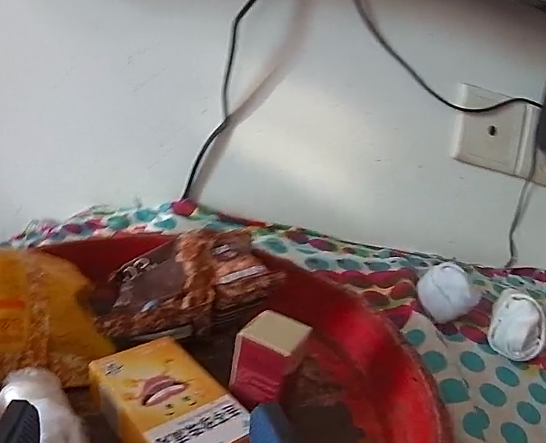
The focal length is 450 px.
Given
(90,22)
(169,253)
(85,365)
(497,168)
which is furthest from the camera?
(497,168)

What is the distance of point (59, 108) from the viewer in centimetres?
47.1

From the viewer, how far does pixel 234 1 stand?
0.428m

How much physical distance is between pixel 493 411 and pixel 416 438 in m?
0.102

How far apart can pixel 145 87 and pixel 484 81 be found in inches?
14.86

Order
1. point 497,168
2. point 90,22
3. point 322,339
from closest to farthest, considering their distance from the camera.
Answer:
point 322,339 < point 90,22 < point 497,168

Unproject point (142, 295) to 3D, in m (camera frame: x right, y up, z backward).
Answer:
(-0.078, -0.044, -0.255)

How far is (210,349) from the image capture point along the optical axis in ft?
0.952

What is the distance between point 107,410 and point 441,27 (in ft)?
1.542

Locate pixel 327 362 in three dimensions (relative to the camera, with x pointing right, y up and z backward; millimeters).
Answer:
(41, -95, -297)

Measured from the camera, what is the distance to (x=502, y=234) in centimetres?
50.2

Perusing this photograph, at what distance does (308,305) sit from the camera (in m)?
0.335

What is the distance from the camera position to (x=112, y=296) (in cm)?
25.9

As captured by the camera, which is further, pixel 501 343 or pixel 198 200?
pixel 198 200

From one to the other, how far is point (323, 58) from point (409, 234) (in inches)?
8.53

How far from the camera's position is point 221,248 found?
10.88 inches

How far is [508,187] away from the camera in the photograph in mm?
483

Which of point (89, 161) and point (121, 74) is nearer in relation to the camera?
point (121, 74)

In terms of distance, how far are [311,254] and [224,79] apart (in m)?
0.204

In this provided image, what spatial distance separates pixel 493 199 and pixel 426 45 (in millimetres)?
188

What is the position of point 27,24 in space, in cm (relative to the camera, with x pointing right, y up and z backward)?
(-26.8, 24.8, -43.3)

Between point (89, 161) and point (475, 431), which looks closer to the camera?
point (475, 431)

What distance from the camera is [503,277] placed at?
0.494m
